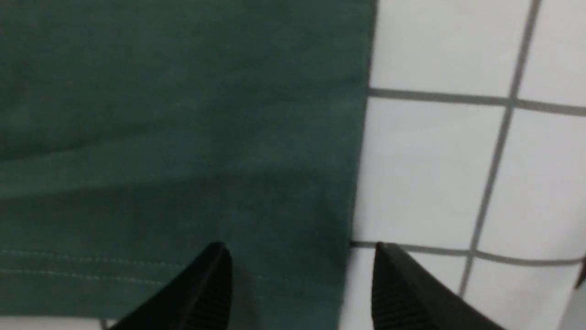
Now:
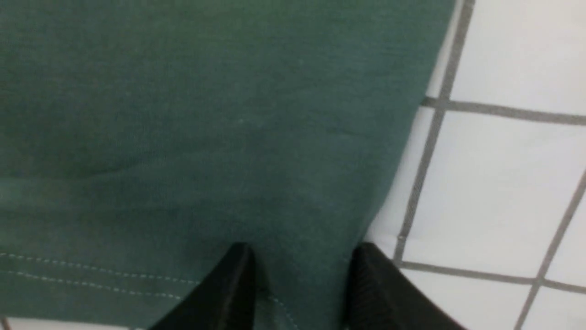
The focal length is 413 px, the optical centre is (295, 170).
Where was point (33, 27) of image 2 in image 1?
out of view
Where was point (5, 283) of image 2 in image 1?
out of view
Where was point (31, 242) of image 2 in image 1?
out of view
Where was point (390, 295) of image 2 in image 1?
on the gripper
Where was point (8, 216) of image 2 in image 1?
out of view
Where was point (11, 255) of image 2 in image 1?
out of view
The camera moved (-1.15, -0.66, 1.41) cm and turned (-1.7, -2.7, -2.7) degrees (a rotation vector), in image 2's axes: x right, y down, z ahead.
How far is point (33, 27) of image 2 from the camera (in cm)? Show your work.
Match in image 1: out of view, so can't triangulate
Estimated depth ≈ 9.6 cm
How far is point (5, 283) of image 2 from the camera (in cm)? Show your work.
Match in image 1: out of view, so can't triangulate
Estimated depth ≈ 12.1 cm
